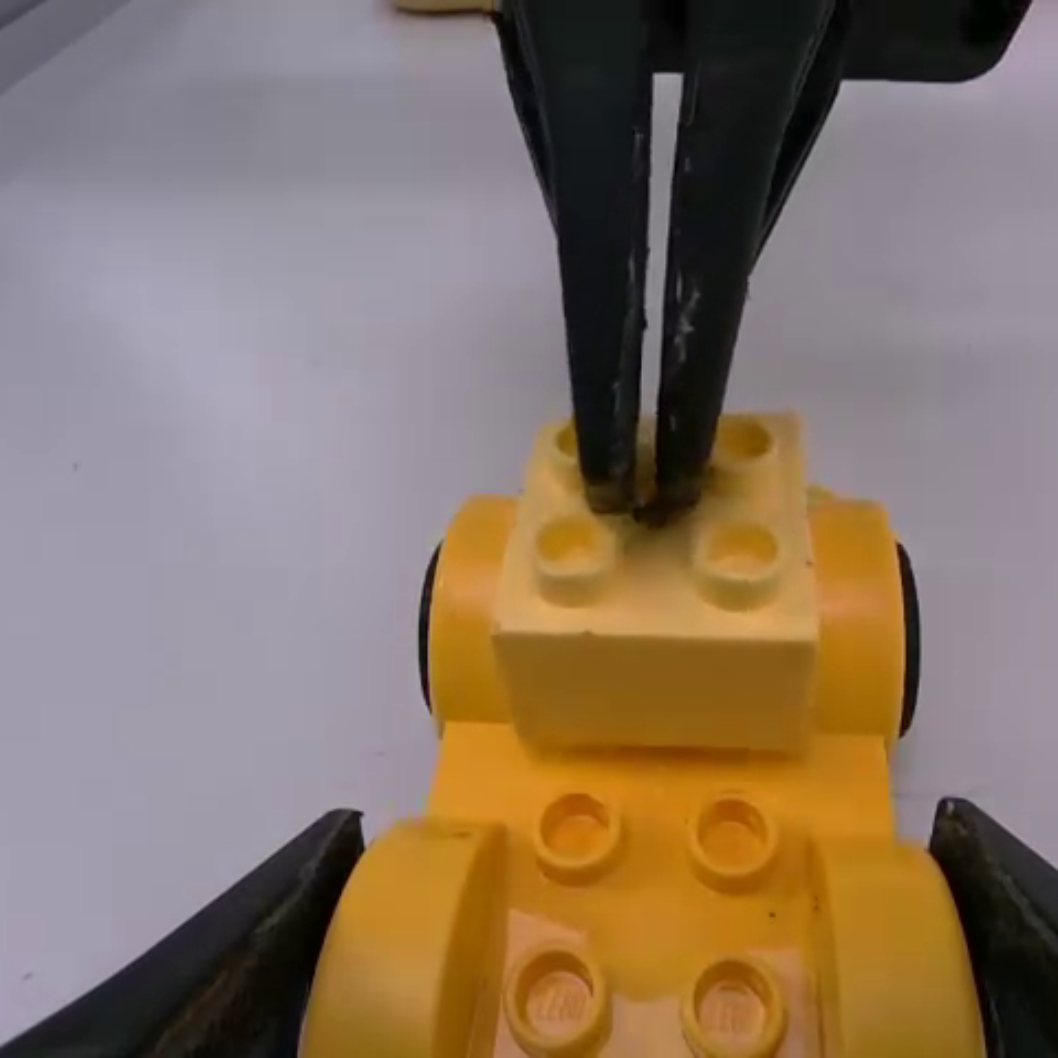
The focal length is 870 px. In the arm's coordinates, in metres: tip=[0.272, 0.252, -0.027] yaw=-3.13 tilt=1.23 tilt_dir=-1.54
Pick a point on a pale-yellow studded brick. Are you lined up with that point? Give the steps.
Pale-yellow studded brick: at (657, 688)
Spot straight below the gripper: (650, 856)
Gap right in the image ≈ 0.001 m
Gap up in the image ≈ 0.008 m
Image right, in the arm's axes = (cos(yaw), sin(yaw)) = (cos(-3.13), sin(-3.13)) = (-1.000, -0.012)
Image up, in the arm's axes = (-sin(yaw), cos(yaw)) = (0.012, -1.000)
Move = gap right × image right + gap up × image up = 0.001 × (-1.000, -0.012) + 0.008 × (0.012, -1.000) = (-0.001, -0.008) m
Goal = tip + move = (0.272, 0.252) + (-0.001, -0.008) = (0.271, 0.244) m
Distance to move = √((-0.001)² + (-0.008)²) = 0.008 m
Lined up (within 0.02 m)? 0.008 < 0.02, so yes
